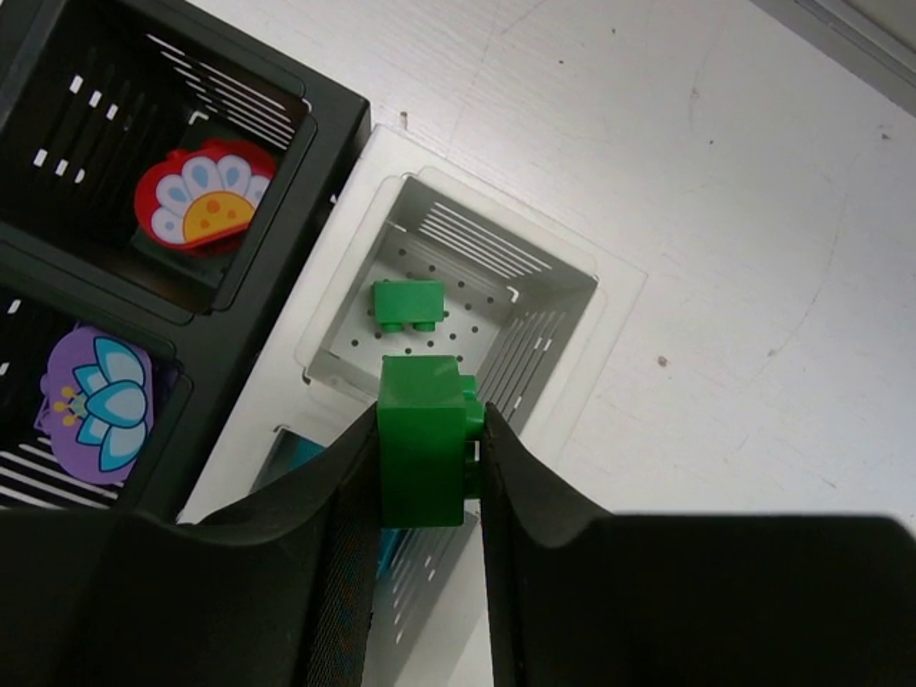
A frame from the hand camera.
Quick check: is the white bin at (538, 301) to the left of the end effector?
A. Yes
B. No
B.

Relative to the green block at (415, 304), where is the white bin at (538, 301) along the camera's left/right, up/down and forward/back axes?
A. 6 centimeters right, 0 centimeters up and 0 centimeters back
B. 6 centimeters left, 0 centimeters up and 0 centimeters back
A.

